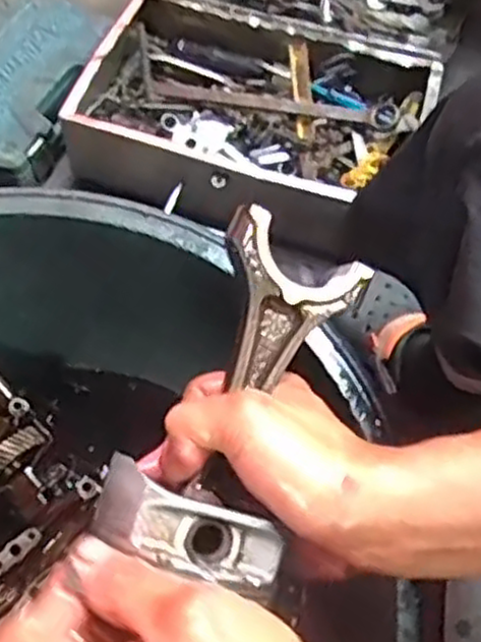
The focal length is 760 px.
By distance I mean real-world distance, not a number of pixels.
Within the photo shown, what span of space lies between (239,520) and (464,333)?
140 mm

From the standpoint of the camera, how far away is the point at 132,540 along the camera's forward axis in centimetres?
30.8

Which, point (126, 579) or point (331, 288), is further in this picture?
point (331, 288)

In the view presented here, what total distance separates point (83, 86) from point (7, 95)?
0.14 meters

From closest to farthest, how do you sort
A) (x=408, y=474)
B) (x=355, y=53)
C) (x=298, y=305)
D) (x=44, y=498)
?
(x=408, y=474) < (x=298, y=305) < (x=44, y=498) < (x=355, y=53)

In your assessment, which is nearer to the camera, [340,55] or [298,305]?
[298,305]

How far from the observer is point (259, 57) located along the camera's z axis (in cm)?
95.6

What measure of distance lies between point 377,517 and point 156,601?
9.9 centimetres

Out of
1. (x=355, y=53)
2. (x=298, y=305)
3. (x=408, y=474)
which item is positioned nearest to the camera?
(x=408, y=474)

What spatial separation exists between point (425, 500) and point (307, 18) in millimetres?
769

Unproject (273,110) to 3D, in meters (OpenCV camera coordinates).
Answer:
(0.039, -0.253, 0.900)

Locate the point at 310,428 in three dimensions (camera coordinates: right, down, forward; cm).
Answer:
(3.1, 4.7, 33.1)

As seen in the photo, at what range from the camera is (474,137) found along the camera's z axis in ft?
1.14

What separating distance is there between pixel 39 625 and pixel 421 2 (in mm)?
942

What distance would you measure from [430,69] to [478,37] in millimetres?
181

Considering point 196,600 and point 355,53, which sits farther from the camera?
point 355,53

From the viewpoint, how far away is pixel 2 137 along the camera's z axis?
0.90 meters

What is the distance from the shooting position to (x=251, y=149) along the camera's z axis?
909mm

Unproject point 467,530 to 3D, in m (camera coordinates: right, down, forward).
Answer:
(0.093, 0.086, 0.314)

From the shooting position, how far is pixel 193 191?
34.52 inches

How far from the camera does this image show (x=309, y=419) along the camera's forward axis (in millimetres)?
336

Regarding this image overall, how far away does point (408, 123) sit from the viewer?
34.55 inches

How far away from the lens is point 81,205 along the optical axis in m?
0.61
